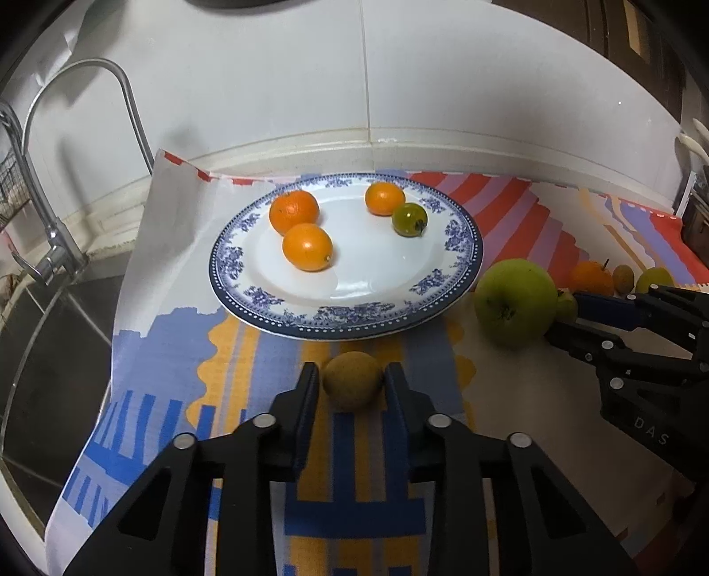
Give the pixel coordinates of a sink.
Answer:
(49, 337)

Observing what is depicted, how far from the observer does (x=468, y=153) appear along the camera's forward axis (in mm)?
268

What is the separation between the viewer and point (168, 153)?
20.0 cm

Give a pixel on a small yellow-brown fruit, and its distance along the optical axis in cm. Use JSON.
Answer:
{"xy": [352, 387], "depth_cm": 11.5}

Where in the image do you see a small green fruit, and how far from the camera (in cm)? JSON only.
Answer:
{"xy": [409, 219], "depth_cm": 19.9}

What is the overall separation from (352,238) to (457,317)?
0.346ft

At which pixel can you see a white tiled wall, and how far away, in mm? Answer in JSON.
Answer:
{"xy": [310, 89], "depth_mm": 228}

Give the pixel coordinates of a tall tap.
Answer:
[49, 231]

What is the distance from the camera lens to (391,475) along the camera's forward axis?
4.07 inches

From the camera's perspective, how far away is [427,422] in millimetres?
76

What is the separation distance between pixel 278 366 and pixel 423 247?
0.135m

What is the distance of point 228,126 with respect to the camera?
0.252 metres

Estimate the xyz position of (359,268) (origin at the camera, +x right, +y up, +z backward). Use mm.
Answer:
(6, 23, -191)

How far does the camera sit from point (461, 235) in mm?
196

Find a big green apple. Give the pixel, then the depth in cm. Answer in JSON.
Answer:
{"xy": [514, 307], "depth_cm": 11.8}

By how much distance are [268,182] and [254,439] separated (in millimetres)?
294

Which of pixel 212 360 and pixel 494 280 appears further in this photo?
pixel 212 360

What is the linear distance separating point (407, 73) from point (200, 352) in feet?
1.062

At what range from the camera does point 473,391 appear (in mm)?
127

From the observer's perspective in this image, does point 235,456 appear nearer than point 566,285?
Yes

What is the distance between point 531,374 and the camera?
128mm

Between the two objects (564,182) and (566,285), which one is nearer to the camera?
(566,285)

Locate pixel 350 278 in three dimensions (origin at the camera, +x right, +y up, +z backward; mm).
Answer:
(-1, 16, -185)
